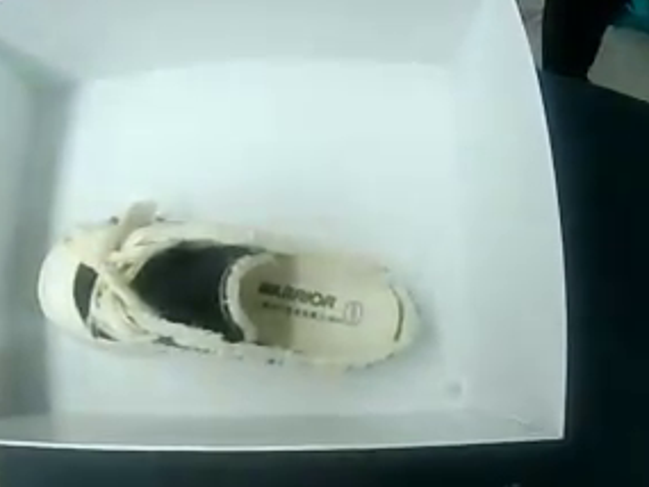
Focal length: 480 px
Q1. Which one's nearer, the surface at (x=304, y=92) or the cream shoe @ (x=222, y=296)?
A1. The cream shoe @ (x=222, y=296).

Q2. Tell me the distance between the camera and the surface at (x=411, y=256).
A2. 35.3cm.

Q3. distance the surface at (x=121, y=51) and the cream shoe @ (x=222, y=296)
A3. 25.4cm.

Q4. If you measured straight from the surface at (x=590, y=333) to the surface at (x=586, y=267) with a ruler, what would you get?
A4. 5.5cm.

